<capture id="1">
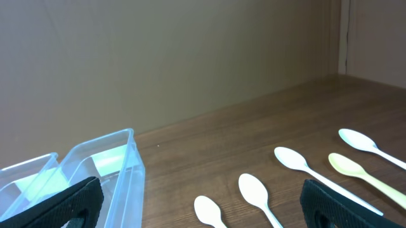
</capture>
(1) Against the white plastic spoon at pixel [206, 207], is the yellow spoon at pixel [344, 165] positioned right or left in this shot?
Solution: right
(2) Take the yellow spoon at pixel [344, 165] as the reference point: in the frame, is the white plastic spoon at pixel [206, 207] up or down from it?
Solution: down
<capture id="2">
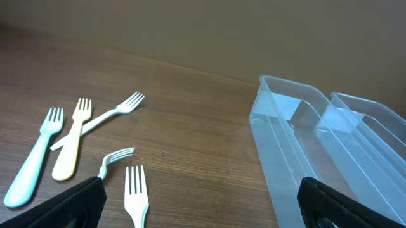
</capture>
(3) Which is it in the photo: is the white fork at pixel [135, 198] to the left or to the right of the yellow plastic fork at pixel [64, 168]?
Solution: right
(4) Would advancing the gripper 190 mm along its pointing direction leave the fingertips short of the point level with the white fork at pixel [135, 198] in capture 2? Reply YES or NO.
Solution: NO
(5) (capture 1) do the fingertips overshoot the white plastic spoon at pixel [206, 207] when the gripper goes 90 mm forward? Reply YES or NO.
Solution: NO
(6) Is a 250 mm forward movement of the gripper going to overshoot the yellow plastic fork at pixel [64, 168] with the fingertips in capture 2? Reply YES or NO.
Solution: YES
